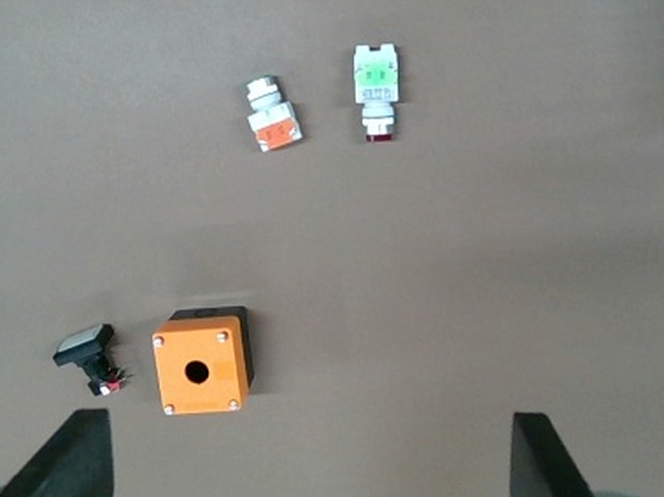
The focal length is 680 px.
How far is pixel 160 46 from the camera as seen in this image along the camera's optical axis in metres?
0.61

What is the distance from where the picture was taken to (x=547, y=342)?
64.1 cm

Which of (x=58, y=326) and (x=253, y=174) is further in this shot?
(x=58, y=326)

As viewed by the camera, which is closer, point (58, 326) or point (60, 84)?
point (60, 84)

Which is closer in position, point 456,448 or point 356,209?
point 356,209

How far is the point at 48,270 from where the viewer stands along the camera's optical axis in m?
0.66

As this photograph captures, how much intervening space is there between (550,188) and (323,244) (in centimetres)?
21.5

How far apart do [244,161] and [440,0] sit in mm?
228

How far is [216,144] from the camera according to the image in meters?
0.62

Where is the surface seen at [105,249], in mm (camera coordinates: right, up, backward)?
(-214, 0, -654)

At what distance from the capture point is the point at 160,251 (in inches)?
25.61

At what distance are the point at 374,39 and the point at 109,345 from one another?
1.270 ft

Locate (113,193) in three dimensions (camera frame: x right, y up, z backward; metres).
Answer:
(-0.205, 0.052, -0.641)

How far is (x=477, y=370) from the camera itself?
0.65 meters

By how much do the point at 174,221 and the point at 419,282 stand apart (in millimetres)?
237

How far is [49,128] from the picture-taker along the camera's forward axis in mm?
632

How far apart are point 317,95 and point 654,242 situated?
335mm

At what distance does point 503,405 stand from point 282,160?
1.031 ft

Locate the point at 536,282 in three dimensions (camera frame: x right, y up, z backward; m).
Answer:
(0.191, -0.031, -0.629)

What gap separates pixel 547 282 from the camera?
62.9 cm

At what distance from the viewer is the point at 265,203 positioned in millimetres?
632
